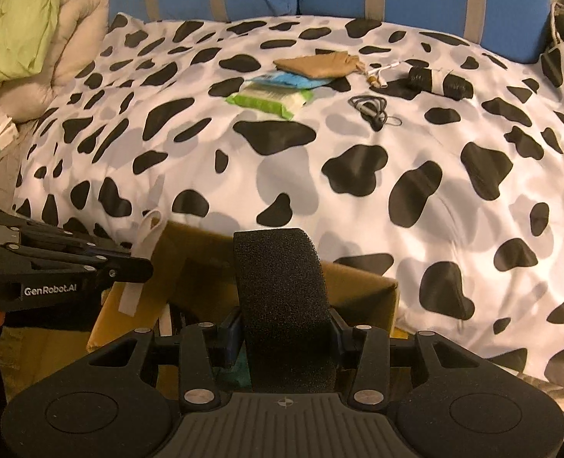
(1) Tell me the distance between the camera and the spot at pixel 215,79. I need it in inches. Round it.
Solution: About 18 inches.
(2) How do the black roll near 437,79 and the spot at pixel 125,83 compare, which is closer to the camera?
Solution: Looks like the black roll near 437,79.
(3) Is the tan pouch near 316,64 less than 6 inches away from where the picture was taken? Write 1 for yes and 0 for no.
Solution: 0
